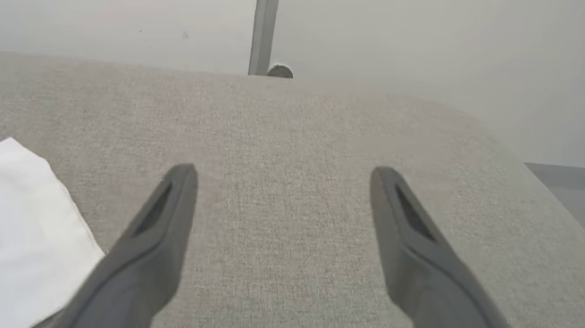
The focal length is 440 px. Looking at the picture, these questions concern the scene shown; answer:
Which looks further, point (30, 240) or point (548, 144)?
point (548, 144)

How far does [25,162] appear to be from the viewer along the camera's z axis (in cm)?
23.8

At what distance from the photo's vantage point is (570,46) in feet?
2.440

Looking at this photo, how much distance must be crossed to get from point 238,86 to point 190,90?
1.81 inches

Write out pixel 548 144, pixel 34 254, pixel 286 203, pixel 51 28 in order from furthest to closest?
1. pixel 548 144
2. pixel 51 28
3. pixel 286 203
4. pixel 34 254

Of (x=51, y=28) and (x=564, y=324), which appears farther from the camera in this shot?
(x=51, y=28)

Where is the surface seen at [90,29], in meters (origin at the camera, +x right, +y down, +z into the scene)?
(-0.287, -0.190, 0.593)

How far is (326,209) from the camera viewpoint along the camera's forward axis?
295 millimetres

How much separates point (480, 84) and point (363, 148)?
51.2 centimetres

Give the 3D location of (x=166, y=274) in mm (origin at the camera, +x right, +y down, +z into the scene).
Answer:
(-24, 21, 88)

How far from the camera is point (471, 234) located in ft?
1.021

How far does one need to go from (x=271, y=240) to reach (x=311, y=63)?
19.44 inches

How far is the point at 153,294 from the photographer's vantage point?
84 mm

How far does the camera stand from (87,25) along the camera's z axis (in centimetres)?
58.9

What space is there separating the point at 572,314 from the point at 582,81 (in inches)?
26.65

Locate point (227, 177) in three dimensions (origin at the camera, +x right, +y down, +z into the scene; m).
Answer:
(-0.043, 0.009, 0.294)

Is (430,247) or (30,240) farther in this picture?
(30,240)

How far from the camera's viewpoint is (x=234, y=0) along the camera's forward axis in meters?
0.584

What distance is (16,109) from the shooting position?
0.307 metres

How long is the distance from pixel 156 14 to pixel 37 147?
0.368 meters

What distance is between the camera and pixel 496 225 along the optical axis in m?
0.329

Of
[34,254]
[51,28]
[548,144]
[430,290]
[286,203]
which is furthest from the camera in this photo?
[548,144]

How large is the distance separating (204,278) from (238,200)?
6.0cm
